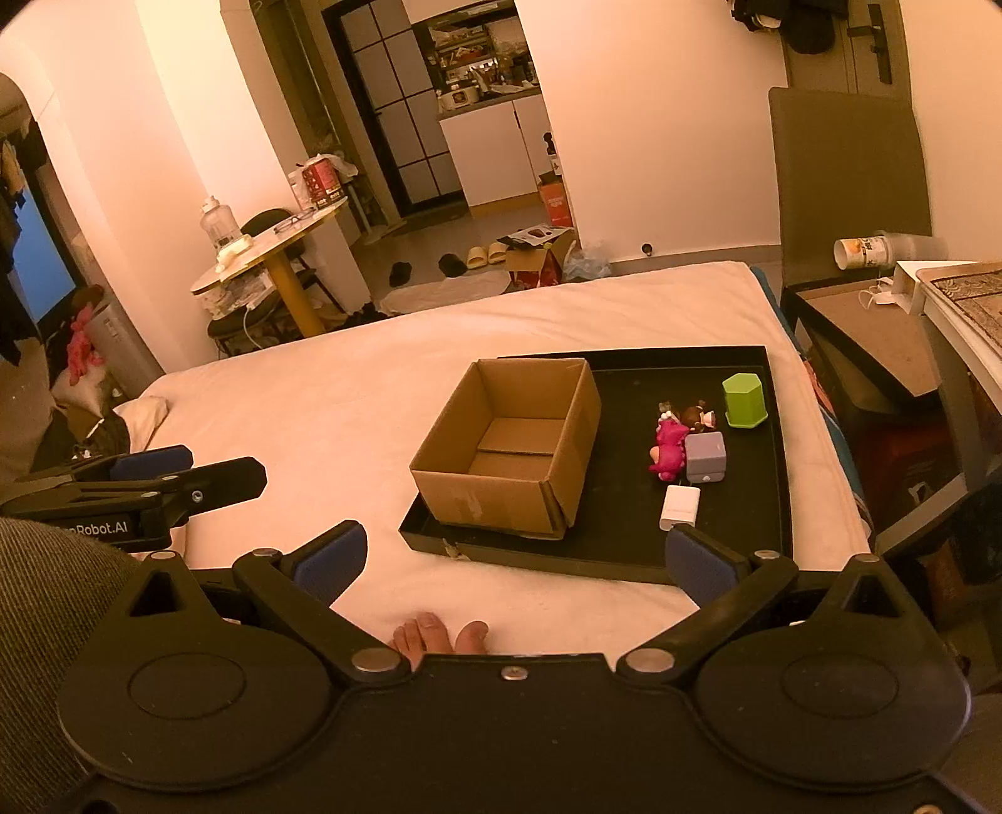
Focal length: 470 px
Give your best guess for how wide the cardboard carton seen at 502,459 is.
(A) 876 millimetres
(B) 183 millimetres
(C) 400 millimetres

B

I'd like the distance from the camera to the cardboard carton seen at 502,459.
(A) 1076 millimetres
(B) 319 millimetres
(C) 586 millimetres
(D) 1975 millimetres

C

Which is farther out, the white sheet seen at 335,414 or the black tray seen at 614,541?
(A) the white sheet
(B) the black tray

A

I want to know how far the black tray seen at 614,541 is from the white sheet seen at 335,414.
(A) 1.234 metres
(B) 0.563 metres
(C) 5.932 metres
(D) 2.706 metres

B

